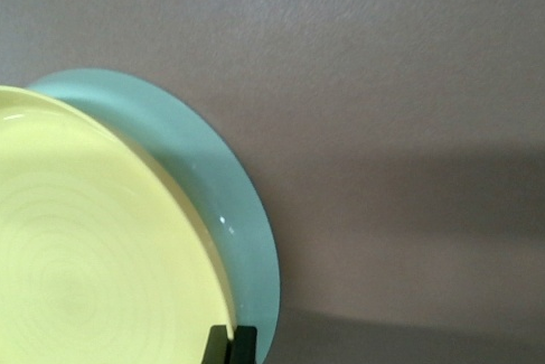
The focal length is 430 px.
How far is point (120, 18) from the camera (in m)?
0.18
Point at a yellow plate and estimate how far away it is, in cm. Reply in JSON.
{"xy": [60, 261], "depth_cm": 18.9}
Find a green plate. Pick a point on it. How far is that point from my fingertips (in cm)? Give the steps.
Where the fingertips would meet: at (236, 354), depth: about 16.4 cm
Green plate: at (241, 230), depth: about 17.4 cm
Forward = object depth - fingertip depth = 17.4 - 16.4 = 1.0 cm
Right of the fingertips: about 0.1 cm
Down from the fingertips: about -4.6 cm
Distance = sqrt(forward^2 + right^2 + down^2) = sqrt(1.0^2 + 0.1^2 + (-4.6)^2) = 4.7 cm
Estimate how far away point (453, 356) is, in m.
0.16
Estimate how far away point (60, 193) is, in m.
0.18
